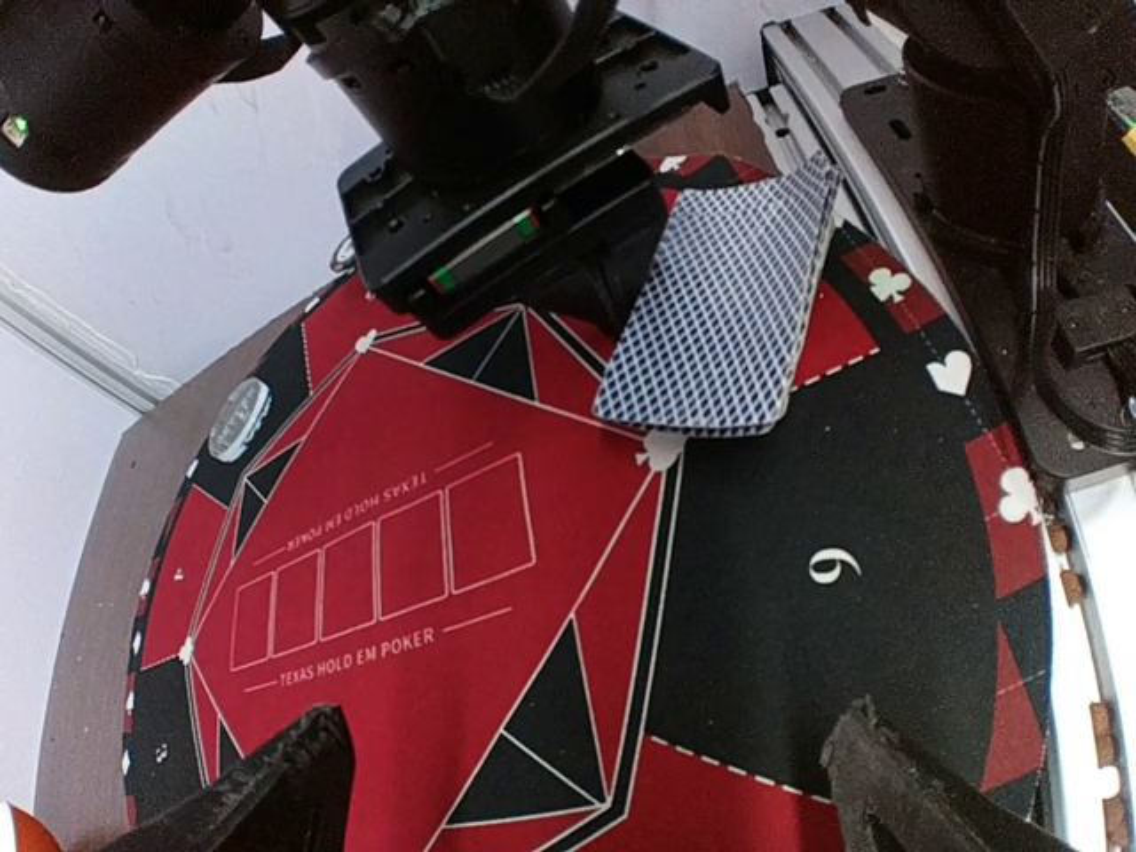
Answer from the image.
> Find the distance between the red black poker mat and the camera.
18.2 centimeters.
